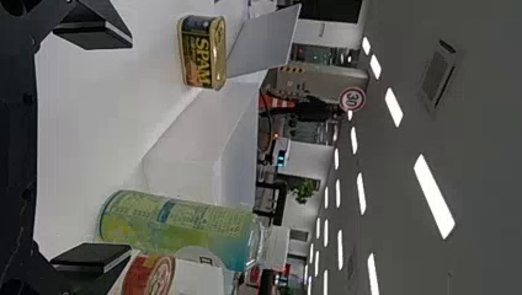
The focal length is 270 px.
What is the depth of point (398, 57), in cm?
525.3
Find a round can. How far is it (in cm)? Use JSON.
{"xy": [149, 277], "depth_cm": 31.0}
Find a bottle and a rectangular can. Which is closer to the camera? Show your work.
Bottle: at (179, 223), depth ≈ 24.5 cm
Rectangular can: at (202, 52), depth ≈ 35.5 cm
Comparison: 24.5 < 35.5
Closer: bottle
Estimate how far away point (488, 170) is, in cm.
247.5
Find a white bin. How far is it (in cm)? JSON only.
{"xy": [185, 144], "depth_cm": 33.2}
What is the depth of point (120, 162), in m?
0.271
